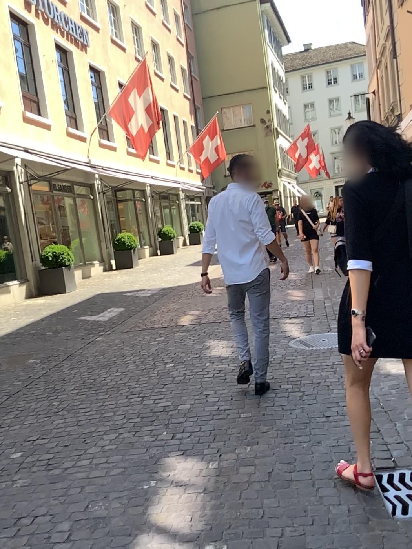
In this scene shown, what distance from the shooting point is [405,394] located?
4063 mm

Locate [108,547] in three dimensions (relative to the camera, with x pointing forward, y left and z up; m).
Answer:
(2.61, 0.41, -1.15)

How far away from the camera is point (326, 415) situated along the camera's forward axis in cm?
408

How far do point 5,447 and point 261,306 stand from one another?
6.62ft

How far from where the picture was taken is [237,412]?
14.0 ft

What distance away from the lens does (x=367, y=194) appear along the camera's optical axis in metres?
2.48

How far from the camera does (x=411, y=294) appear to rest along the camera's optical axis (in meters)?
2.50

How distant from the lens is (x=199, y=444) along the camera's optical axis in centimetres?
373

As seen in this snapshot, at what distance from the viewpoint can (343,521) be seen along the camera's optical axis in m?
2.66

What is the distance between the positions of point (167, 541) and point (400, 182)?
1.76m

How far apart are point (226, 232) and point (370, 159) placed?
2.04 m

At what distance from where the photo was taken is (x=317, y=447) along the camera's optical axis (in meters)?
3.54

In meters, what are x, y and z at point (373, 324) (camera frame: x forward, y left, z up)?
(2.53, -0.68, -0.20)

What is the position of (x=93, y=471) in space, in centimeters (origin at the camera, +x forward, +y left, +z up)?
(353, 64, -112)

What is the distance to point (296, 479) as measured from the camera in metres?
3.11
